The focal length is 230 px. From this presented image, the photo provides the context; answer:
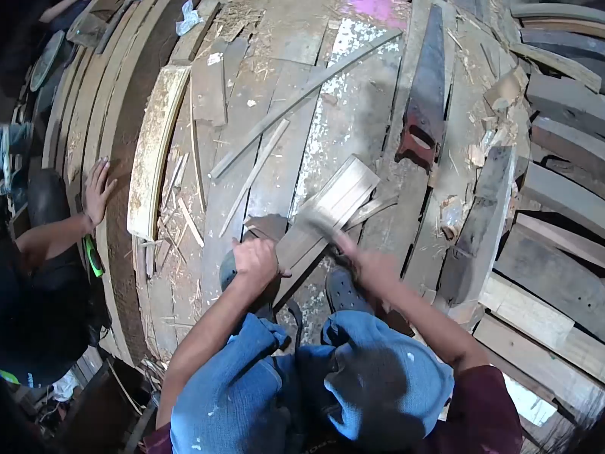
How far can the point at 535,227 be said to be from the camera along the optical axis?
39.8 cm

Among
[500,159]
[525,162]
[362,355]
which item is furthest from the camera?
[525,162]

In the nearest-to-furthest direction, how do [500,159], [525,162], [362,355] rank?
[362,355], [500,159], [525,162]

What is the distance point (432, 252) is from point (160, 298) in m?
0.849

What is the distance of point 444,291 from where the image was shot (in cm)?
52.9

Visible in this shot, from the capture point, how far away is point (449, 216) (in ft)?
1.685

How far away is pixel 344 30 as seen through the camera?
434mm

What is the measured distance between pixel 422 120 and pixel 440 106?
8.3 cm

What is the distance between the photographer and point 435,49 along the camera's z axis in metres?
0.418

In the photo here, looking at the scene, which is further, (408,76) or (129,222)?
(129,222)

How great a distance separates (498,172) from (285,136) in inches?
21.32

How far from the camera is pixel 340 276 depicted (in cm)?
54.3

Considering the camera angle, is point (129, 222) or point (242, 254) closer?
point (242, 254)

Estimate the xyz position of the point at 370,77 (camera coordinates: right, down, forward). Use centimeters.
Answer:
(15.6, -36.4, 46.0)

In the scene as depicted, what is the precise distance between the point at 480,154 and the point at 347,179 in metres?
0.396

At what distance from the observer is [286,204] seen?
546 millimetres

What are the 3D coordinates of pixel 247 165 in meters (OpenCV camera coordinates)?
(-0.130, -0.144, 0.526)

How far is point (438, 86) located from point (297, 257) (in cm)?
56.5

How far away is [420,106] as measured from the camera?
458 millimetres

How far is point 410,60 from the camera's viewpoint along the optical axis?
0.436 meters

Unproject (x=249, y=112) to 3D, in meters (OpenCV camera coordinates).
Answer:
(-0.132, -0.271, 0.496)

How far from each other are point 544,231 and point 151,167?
1.073m

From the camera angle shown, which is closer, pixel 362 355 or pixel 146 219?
pixel 362 355
